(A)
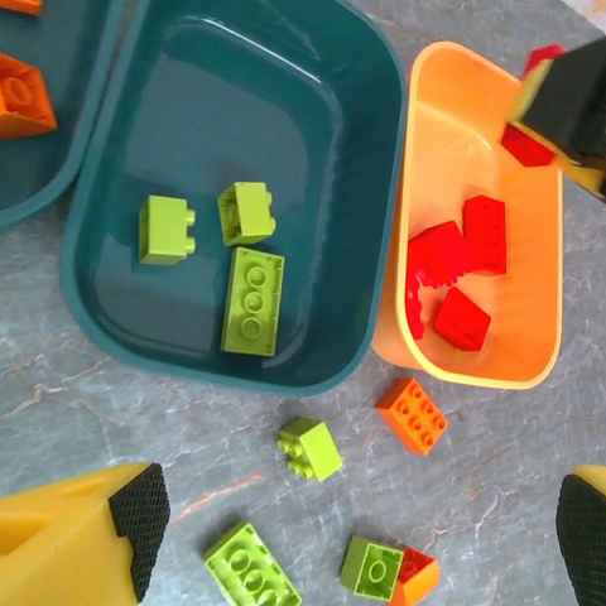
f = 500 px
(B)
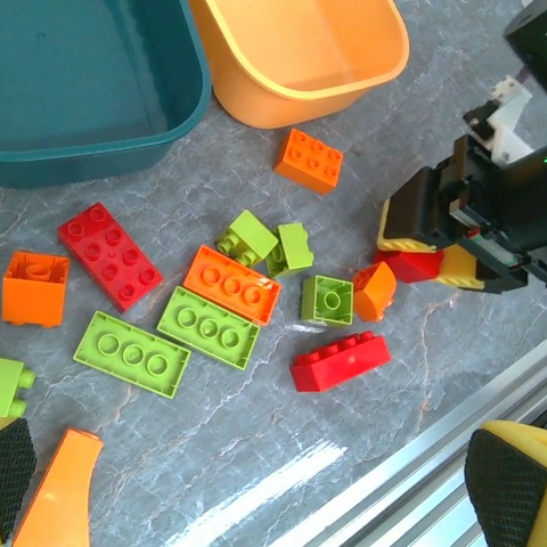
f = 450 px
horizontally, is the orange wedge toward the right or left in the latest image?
Left.
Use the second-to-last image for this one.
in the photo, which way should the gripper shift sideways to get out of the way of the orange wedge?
Left.
